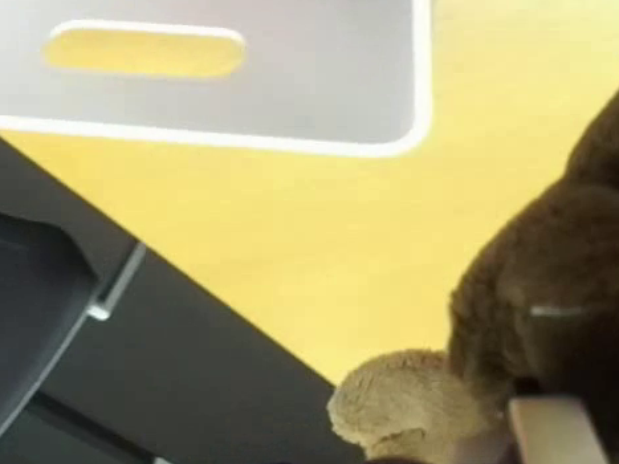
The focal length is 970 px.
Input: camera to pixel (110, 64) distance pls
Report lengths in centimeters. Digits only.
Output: 64.8
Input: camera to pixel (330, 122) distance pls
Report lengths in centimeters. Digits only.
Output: 44.6
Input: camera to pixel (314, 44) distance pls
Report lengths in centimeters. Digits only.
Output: 47.9
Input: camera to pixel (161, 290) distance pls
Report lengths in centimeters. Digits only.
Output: 313.5
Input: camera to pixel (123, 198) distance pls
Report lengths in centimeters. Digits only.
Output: 81.7
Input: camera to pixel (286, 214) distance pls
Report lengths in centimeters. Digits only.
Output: 78.3
